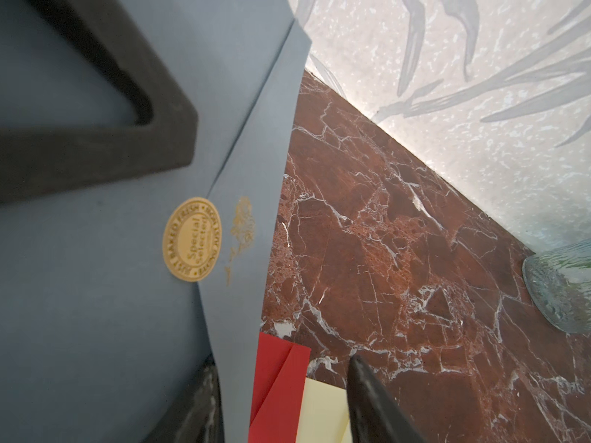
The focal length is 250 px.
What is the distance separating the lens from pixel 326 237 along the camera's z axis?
0.30 m

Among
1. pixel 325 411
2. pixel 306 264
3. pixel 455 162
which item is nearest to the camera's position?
pixel 325 411

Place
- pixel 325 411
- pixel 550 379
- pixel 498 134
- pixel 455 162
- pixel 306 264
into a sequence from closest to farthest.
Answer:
pixel 325 411 → pixel 306 264 → pixel 550 379 → pixel 498 134 → pixel 455 162

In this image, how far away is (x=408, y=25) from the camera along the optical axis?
1.249ft

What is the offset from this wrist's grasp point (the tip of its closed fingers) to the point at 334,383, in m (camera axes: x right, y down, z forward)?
(0.040, 0.088, 0.136)

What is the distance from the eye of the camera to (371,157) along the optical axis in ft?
1.32

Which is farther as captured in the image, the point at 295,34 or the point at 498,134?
the point at 498,134

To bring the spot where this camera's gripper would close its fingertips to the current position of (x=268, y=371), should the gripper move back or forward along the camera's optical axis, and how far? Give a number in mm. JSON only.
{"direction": "forward", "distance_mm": 113}

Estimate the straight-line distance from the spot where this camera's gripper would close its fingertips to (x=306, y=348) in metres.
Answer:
0.14

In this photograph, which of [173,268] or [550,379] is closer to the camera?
[173,268]

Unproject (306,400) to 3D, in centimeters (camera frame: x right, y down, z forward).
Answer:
(0.9, 14.4, 21.3)

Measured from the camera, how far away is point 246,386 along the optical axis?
99 millimetres

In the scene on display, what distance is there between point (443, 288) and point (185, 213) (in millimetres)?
373

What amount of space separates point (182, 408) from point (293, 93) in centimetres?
12.6

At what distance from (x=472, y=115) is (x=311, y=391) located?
0.46 m

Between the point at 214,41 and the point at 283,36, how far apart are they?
0.164ft

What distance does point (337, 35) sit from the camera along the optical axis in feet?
1.37

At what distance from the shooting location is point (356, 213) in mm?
335

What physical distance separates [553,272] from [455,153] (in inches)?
9.76

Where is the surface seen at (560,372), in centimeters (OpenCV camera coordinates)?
(38.9, 20.8, 38.6)

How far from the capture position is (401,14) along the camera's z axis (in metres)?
0.38

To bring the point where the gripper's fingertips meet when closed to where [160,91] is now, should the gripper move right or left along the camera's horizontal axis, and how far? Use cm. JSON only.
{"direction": "left", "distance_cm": 2.7}

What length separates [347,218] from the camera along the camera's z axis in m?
0.33

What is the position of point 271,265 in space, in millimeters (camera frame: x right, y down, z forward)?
(-25, 42, 251)

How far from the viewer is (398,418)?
0.07 m

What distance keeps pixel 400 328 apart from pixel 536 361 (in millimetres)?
250

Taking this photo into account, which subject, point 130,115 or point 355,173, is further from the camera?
point 355,173
